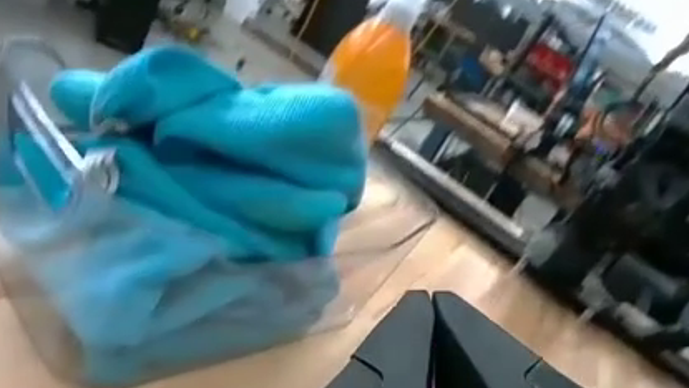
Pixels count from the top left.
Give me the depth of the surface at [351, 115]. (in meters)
Close to 0.290 m.
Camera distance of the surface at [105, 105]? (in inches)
It's 10.2 in away.
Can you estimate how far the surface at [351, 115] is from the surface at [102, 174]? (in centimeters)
Somewhere around 12.8 cm.
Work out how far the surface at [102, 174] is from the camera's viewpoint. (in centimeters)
It's about 27.6 cm away.
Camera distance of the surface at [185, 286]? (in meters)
The surface at [185, 286] sits about 0.263 m away.
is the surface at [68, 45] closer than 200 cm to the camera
nope
